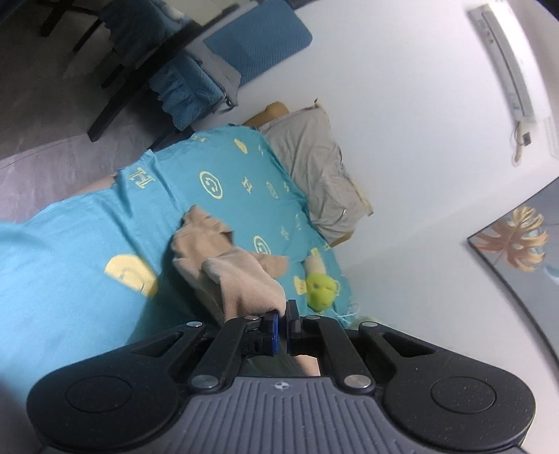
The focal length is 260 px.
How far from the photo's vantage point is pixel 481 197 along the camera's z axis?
1347 mm

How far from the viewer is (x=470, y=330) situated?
84.5 centimetres

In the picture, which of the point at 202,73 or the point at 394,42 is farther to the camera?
the point at 394,42

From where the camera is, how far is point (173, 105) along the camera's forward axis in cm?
90.7

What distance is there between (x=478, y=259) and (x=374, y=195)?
70.4cm

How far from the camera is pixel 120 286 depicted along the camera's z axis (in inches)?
9.94

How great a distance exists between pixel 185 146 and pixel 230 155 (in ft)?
0.651

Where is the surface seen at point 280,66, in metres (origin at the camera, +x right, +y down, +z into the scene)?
(-0.012, -0.924, 1.152)

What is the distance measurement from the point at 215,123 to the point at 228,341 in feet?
4.762

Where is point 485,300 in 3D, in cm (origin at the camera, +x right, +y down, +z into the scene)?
(91.1, 26.6, 88.7)

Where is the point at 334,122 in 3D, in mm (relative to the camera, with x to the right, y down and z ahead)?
(275, -634, 1264)

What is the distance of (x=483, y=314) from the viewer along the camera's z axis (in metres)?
0.850

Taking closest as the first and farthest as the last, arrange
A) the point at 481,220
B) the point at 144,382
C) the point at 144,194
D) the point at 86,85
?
the point at 144,382 < the point at 144,194 < the point at 86,85 < the point at 481,220

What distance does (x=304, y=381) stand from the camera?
60mm

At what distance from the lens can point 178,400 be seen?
0.049 meters

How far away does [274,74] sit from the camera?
1.173m

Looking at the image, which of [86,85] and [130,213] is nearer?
[130,213]

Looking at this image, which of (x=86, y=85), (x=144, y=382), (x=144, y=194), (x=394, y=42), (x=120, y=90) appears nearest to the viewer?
(x=144, y=382)

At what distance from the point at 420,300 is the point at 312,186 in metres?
0.779

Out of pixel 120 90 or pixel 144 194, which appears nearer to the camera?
pixel 144 194

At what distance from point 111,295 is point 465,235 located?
1606 millimetres

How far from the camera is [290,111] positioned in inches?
49.21

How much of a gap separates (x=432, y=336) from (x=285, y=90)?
4.584 feet
